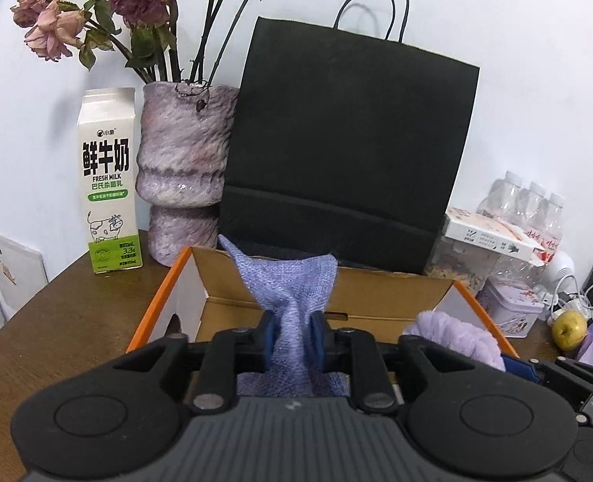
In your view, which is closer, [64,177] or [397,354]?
[397,354]

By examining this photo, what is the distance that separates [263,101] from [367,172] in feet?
0.438

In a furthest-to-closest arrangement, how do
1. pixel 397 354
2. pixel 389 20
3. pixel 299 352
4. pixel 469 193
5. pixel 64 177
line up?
pixel 64 177 > pixel 469 193 > pixel 389 20 > pixel 299 352 > pixel 397 354

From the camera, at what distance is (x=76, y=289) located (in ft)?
0.929

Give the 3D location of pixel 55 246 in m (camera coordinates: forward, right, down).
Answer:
(0.527, -0.586, 0.010)

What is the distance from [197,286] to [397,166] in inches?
9.77

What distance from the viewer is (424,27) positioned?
30.4 cm

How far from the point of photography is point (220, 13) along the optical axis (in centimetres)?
31.8

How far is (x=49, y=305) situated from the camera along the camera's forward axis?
9.64 inches

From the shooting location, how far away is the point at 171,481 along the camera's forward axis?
3.2 centimetres

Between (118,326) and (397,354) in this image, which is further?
(118,326)

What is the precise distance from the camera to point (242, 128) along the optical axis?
0.291m

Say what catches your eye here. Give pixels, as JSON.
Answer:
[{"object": "blue pouch", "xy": [291, 286]}]

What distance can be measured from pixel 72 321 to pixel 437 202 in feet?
1.391

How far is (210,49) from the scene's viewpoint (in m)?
0.343

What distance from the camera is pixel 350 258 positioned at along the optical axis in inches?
13.16

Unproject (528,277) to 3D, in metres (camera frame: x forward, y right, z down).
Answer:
(0.392, 0.415, 0.063)

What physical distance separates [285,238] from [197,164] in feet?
0.434
